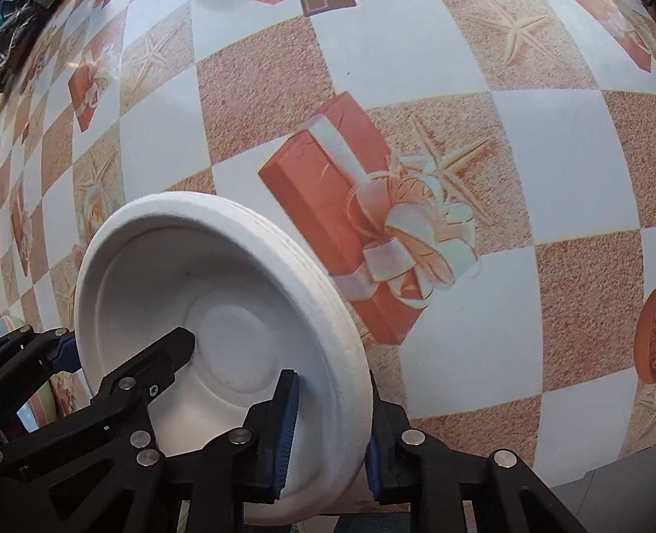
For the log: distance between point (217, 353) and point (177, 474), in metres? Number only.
0.076
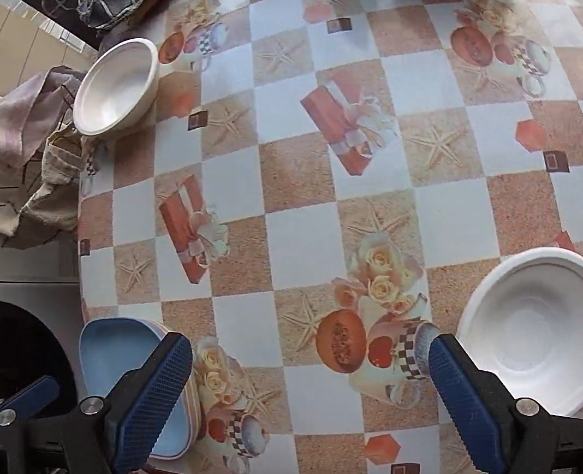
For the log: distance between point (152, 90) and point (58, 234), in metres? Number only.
0.410
